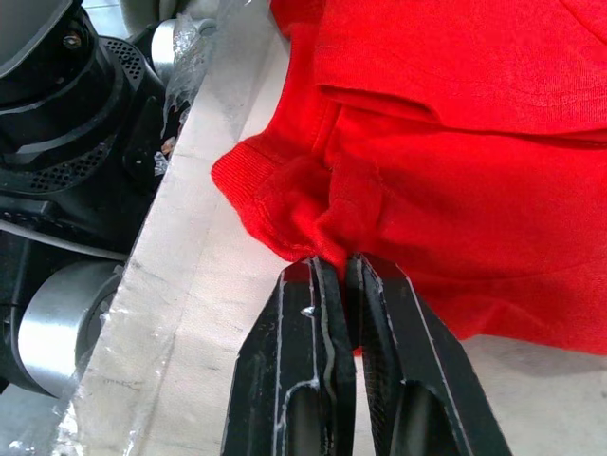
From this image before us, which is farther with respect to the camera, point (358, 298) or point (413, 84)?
point (413, 84)

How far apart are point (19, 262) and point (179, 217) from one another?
16.0cm

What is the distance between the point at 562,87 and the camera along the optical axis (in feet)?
0.450

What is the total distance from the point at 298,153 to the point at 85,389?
96 millimetres

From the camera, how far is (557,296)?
0.109 metres

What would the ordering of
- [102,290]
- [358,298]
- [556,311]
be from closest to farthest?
[358,298] < [556,311] < [102,290]

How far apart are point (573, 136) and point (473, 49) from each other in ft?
0.159

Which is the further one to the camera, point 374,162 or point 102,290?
point 102,290

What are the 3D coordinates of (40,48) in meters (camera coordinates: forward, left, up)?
(0.168, 0.121, 0.081)

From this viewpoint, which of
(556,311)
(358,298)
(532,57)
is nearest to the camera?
(358,298)

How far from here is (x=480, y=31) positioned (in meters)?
0.142

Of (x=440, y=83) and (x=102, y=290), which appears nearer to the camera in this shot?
(x=440, y=83)

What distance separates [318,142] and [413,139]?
3.3 centimetres

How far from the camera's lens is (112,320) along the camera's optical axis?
0.371 ft

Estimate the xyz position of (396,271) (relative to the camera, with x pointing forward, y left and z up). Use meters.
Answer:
(0.080, -0.020, -0.010)

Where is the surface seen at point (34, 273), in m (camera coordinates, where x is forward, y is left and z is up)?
(0.228, 0.168, -0.029)

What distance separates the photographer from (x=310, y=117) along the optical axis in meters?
0.132

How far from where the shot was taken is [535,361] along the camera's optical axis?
0.109m

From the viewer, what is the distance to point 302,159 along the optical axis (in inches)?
4.78

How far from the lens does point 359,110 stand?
131mm

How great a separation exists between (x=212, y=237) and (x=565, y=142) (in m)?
0.132

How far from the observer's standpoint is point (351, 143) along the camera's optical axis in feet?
0.417
